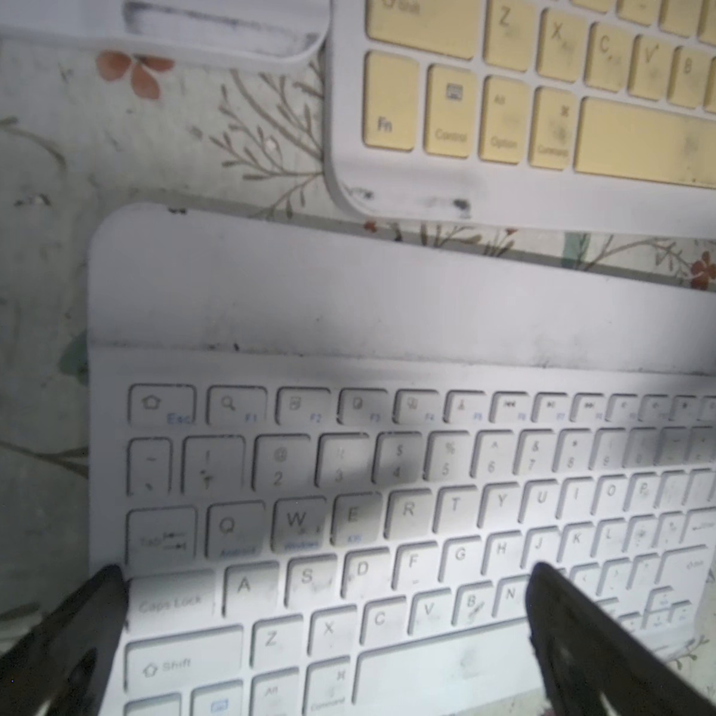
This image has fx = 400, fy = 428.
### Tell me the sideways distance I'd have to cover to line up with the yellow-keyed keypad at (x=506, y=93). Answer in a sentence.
To be in line with the yellow-keyed keypad at (x=506, y=93), the fingertips should slide 4.7cm to the right.

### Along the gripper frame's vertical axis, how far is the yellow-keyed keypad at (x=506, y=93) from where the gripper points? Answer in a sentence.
The TCP, moving up or down in gripper coordinates to center on the yellow-keyed keypad at (x=506, y=93), needs to go 9.8cm up.

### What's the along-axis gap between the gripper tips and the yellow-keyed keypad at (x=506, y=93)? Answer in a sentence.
Only counting the approach direction, the yellow-keyed keypad at (x=506, y=93) is forward of the fingertip plane by 6.0cm.

